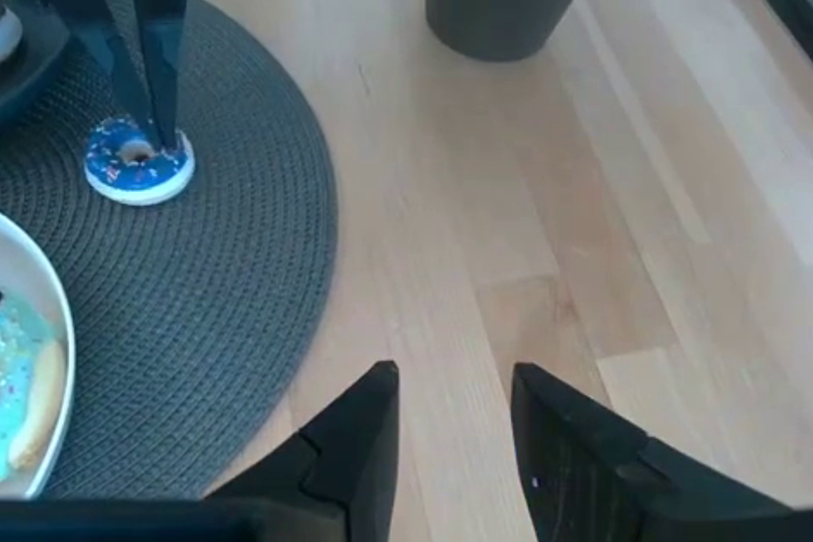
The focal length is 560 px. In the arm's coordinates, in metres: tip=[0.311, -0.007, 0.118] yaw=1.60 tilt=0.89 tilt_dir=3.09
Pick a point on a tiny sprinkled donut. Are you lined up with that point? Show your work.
Tiny sprinkled donut: at (137, 175)
Going straight down, the gripper lands at: (400, 516)
Offset right in the picture ≈ -0.127 m
Offset up in the picture ≈ 0.144 m
Picture right, in the arm's axes = (cos(yaw), sin(yaw)) = (cos(1.60), sin(1.60)) = (-0.029, 1.000)
Picture up, in the arm's axes = (-sin(yaw), cos(yaw)) = (-1.000, -0.029)
Move = offset right × picture right + offset up × picture up = -0.127 × (-0.029, 1.000) + 0.144 × (-1.000, -0.029) = (-0.140, -0.131) m
Goal = tip + move = (0.311, -0.007) + (-0.140, -0.131) = (0.171, -0.138) m
Distance to move = √((-0.140)² + (-0.131)²) = 0.192 m
Lined up (within 0.02 m)? 0.192 ≥ 0.02, so no
